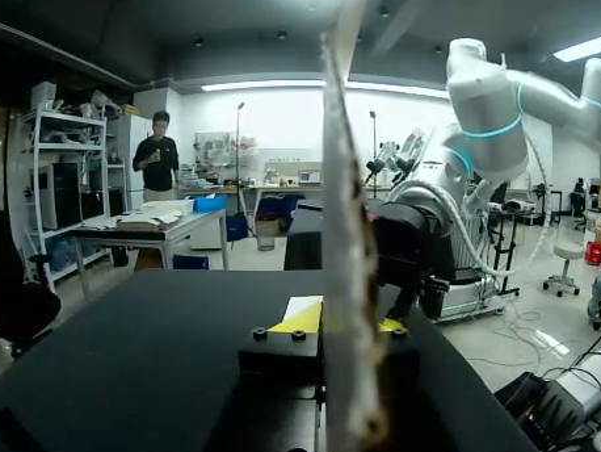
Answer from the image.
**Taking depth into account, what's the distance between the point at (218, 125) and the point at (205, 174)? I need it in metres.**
Looks like 0.877 metres.

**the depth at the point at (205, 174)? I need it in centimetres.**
The depth is 444.4 centimetres.

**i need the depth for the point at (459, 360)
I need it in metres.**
Roughly 0.308 metres from the viewpoint.

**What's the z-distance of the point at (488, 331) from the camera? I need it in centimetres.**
It's roughly 136.6 centimetres from the lens.

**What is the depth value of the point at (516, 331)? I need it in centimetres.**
About 128.2 centimetres.

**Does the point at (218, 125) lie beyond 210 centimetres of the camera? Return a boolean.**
true

